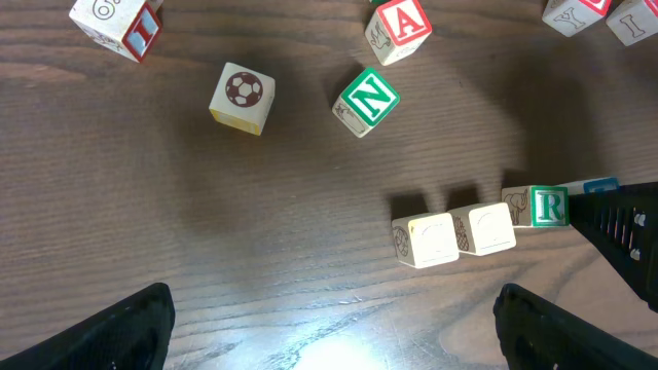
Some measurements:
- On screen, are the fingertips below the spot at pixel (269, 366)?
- No.
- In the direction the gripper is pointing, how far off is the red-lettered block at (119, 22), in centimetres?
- Approximately 13.6 cm.
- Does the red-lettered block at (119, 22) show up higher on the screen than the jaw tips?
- Yes.
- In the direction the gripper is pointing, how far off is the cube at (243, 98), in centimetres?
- Approximately 12.5 cm.
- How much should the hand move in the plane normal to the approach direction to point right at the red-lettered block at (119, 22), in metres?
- Move the gripper 0.118 m to the left and 0.073 m up.
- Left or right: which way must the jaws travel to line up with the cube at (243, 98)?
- Left for the cube at (243, 98).
